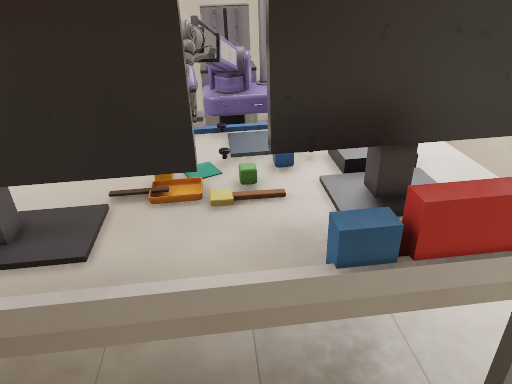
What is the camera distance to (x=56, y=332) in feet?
2.118

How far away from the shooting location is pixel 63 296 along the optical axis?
632mm

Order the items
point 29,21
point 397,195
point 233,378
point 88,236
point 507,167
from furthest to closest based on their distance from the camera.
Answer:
point 507,167 > point 233,378 > point 397,195 > point 88,236 > point 29,21

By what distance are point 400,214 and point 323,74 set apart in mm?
380

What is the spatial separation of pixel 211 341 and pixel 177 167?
101.0cm

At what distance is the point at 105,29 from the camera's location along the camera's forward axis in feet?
2.159

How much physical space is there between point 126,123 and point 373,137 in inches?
21.13

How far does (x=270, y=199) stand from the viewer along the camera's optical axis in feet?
3.321

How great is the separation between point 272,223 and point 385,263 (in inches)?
12.02

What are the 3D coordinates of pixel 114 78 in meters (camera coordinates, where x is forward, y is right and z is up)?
(0.697, -0.257, 0.206)

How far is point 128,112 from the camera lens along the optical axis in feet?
2.392

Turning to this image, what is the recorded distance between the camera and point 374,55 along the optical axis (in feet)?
2.596

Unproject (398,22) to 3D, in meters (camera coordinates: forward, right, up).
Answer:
(0.766, 0.284, 0.338)

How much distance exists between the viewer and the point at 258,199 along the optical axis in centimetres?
101.5

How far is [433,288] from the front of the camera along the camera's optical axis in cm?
69.9

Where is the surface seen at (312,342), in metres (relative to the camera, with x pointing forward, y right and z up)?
(1.539, 0.226, -0.603)

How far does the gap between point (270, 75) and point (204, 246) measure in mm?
389

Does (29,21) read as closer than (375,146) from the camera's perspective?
Yes

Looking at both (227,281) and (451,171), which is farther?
(451,171)

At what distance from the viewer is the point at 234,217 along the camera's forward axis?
0.940 meters

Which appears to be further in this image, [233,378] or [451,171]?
[233,378]

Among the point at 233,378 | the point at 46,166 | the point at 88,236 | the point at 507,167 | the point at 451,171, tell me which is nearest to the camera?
the point at 46,166

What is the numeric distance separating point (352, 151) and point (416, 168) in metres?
0.188
